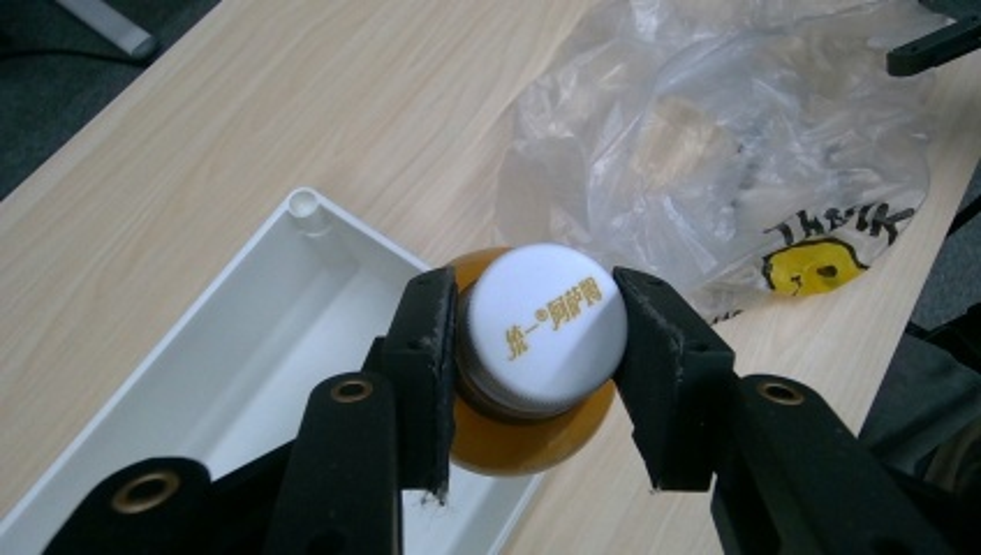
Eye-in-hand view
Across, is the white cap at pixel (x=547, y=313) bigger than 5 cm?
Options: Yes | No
No

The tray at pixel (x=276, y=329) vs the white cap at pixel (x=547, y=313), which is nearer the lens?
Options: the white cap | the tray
the white cap

